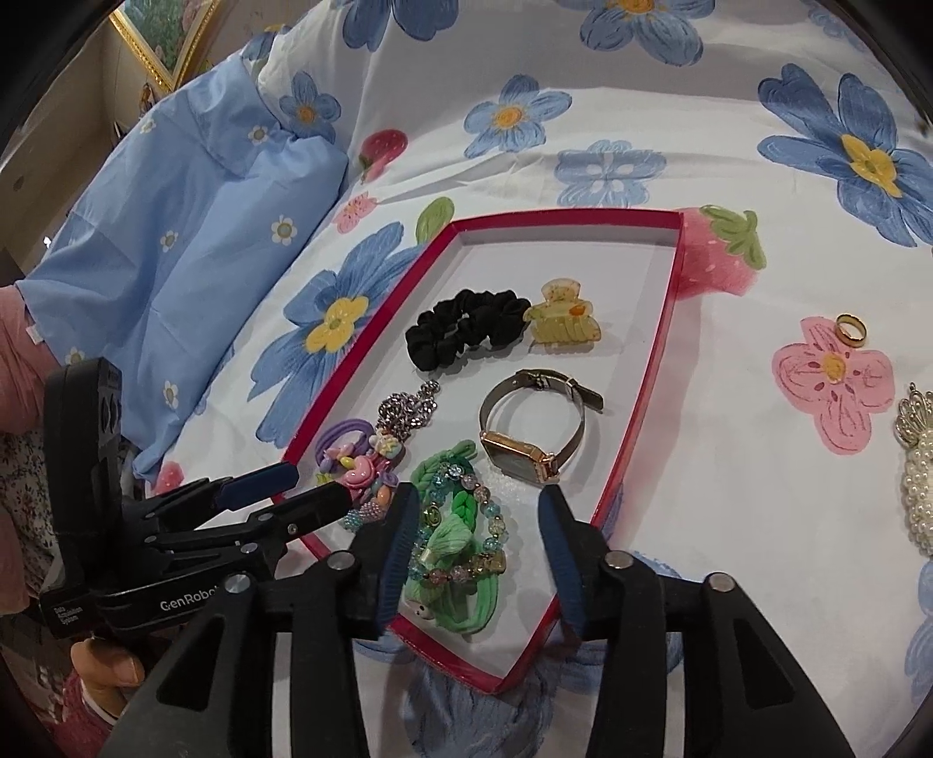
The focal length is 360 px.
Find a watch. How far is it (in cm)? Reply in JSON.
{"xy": [516, 459], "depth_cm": 16.0}
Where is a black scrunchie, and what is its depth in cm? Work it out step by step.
Position in the image: (458, 325)
Endpoints: (407, 345), (529, 302)
Size in the image = √((529 − 407)² + (345 − 302)²) = 129 px
Physical size ≈ 8.8 cm
Depth = focal length × physical size ÷ size in the image = 360 × 8.8 ÷ 129 = 24.6 cm
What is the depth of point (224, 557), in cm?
9.6
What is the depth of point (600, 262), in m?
0.233
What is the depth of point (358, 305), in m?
0.345
